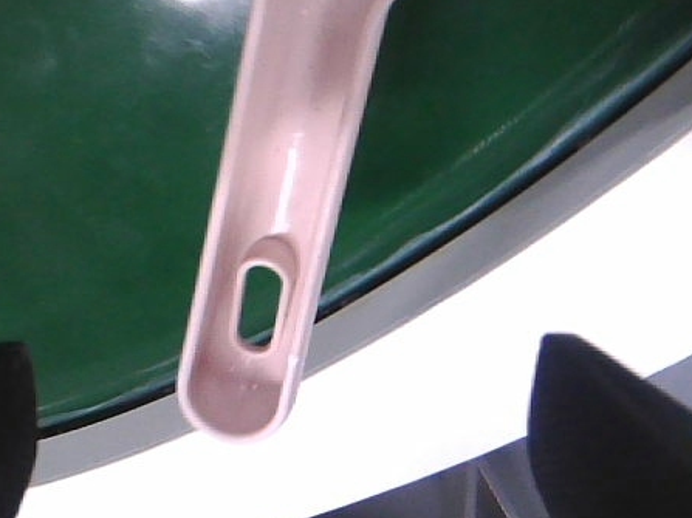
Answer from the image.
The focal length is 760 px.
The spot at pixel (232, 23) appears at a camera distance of 243 millimeters.
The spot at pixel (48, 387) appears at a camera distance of 366 millimeters.
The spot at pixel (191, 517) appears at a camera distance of 326 millimeters.
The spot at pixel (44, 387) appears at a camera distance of 367 millimeters.
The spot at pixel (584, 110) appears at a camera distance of 237 millimeters.
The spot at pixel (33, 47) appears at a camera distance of 261 millimeters.
